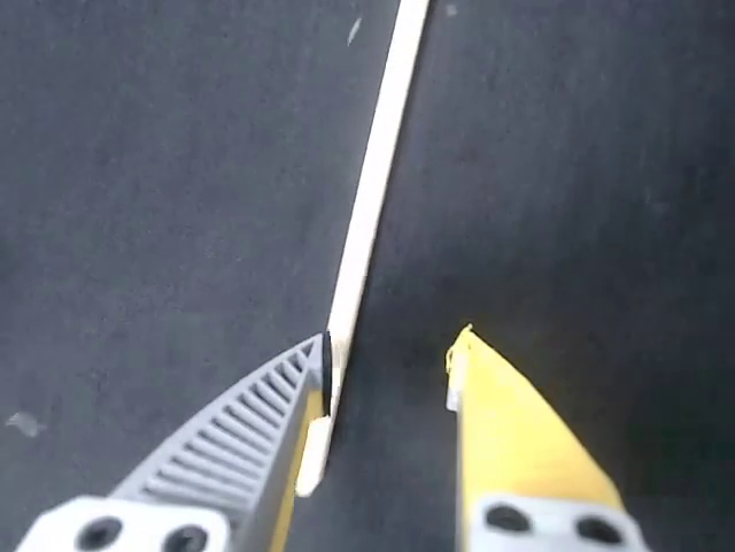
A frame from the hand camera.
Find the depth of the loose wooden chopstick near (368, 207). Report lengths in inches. The z-distance from the camera to the loose wooden chopstick near (368, 207) is 5.3in.
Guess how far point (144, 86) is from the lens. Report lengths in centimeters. Point (144, 86) lies at roughly 14.3cm from the camera.
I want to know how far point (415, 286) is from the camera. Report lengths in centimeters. The camera is separated from point (415, 286) by 13.7cm.
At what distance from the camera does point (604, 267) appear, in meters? The depth of point (604, 267) is 0.126m.
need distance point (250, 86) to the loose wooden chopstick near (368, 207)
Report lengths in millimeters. The direct distance between point (250, 86) and the loose wooden chopstick near (368, 207) works out to 44mm.
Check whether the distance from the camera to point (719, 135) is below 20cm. Yes.
